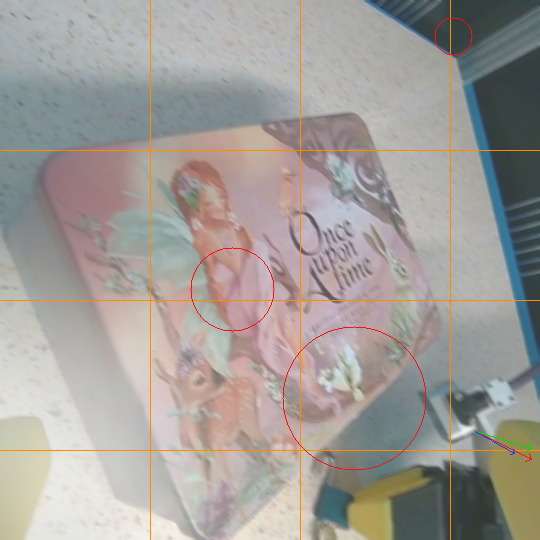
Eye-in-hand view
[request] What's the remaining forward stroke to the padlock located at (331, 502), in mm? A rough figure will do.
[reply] 156 mm more.
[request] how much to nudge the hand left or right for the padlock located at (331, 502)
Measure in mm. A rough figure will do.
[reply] 48 mm right.
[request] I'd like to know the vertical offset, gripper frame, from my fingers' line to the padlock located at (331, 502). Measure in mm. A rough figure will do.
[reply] Go 231 mm down.
